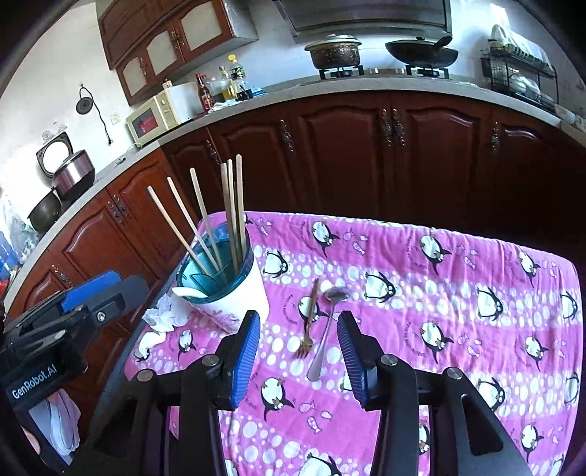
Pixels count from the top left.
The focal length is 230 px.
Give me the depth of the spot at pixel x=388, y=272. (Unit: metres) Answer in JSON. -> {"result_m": 0.343}
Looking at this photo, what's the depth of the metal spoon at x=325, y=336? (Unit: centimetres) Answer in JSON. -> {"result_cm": 30.5}
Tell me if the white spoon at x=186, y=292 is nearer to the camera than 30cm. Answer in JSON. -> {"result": true}
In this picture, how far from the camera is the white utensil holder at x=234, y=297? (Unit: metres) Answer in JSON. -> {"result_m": 0.269}
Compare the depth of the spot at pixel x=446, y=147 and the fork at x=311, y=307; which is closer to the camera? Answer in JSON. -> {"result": "fork at x=311, y=307"}
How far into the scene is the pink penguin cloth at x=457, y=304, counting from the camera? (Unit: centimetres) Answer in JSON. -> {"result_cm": 27.3}
